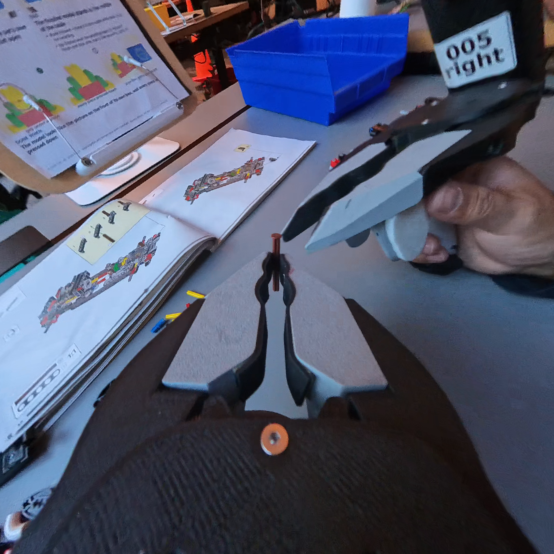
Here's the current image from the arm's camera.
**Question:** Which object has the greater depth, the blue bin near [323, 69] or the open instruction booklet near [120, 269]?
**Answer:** The blue bin.

